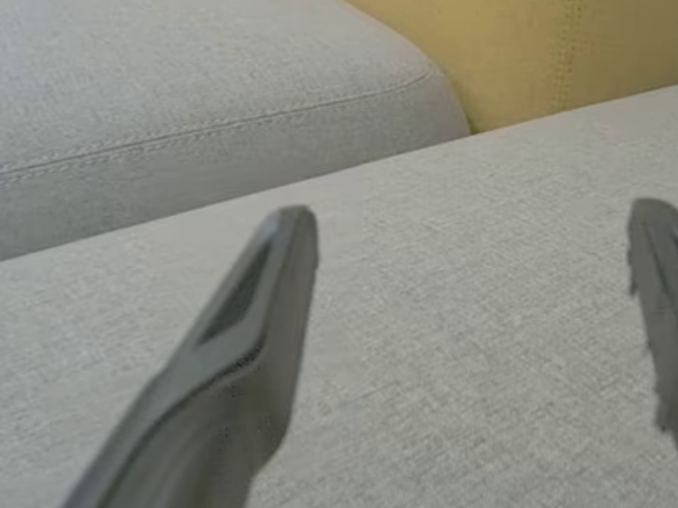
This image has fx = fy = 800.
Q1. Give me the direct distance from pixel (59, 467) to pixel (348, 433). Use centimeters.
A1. 7

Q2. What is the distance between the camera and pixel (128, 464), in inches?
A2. 3

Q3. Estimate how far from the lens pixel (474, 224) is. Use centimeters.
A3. 31

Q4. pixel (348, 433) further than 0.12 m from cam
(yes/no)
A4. yes

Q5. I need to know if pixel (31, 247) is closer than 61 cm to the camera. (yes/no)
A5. yes

